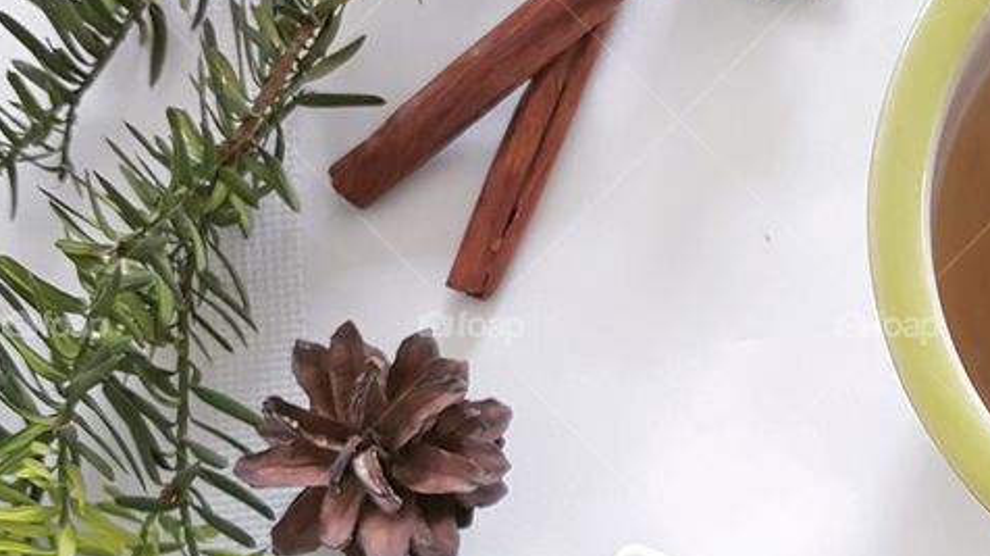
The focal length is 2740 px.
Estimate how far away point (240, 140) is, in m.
0.391
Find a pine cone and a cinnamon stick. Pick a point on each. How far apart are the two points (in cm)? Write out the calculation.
Pine cone: pixel (379, 455), depth ≈ 39.6 cm
Cinnamon stick: pixel (529, 146), depth ≈ 41.0 cm
Offset in the image plane ≈ 5.0 cm
Depth offset = 41.0 − 39.6 = 1.4 cm
Total distance = √(offset in the image plane² + depth offset²) = √(5.0² + 1.4²) = 5.2 cm
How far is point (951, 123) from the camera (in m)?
0.344
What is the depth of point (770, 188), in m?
0.413
